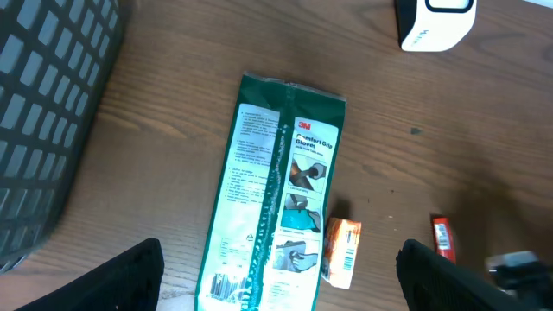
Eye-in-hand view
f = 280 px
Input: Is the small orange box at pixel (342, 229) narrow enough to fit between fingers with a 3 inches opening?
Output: yes
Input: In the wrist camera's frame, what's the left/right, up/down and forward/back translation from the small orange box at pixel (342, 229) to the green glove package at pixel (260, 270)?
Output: left 3.7 inches; down 1.7 inches; back 0.5 inches
